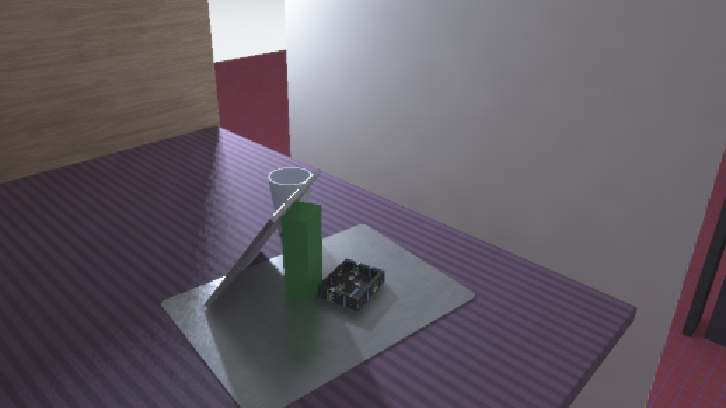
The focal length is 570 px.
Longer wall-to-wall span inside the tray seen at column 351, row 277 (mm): 68
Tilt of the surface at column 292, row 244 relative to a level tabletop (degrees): 90
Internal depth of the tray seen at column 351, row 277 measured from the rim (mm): 14
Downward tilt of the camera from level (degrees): 28
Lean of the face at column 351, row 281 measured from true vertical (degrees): 90
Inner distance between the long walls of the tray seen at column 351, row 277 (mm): 55
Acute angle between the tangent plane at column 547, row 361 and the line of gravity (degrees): 90
